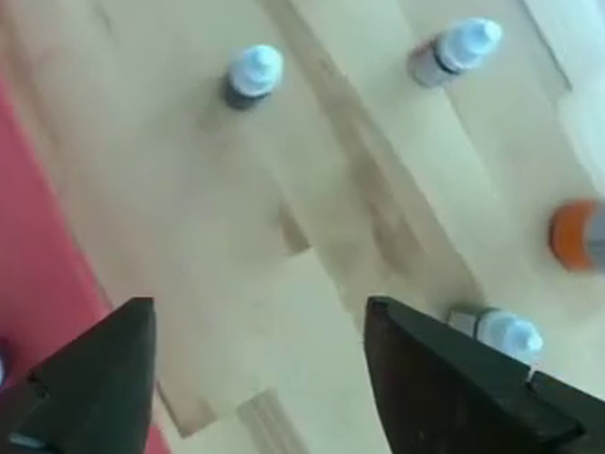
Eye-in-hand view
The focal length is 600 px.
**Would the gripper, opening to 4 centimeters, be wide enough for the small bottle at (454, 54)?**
Yes.

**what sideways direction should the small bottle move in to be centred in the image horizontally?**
Left.

